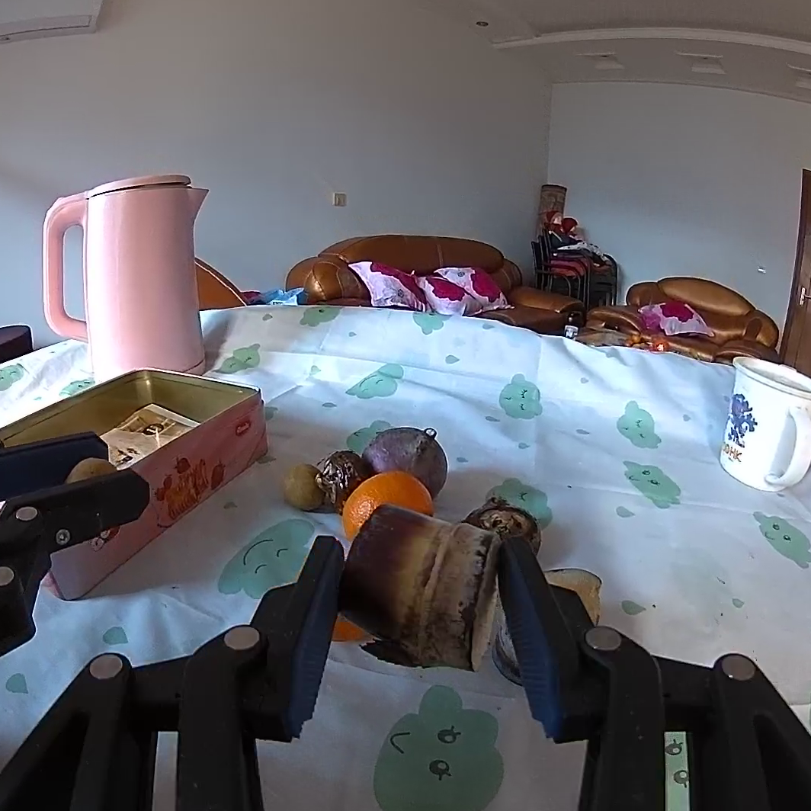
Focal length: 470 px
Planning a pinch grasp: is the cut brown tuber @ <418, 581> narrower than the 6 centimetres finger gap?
yes
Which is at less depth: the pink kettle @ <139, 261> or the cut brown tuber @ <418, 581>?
The cut brown tuber is nearer the lens.
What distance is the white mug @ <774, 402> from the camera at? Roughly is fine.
I'd estimate 29 centimetres.
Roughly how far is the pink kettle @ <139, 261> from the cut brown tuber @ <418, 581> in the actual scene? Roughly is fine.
They're about 45 centimetres apart.
